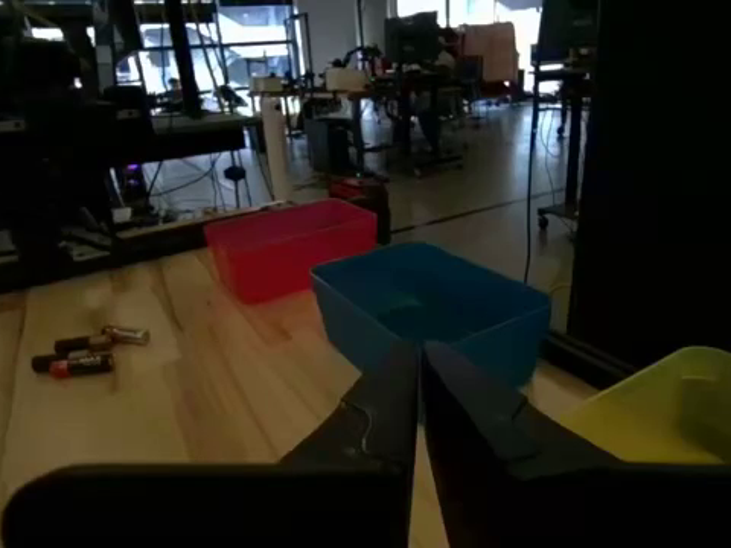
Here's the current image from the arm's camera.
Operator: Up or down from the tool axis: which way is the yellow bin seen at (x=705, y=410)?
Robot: down
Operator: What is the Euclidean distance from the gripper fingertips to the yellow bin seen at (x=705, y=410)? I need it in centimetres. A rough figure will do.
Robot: 27
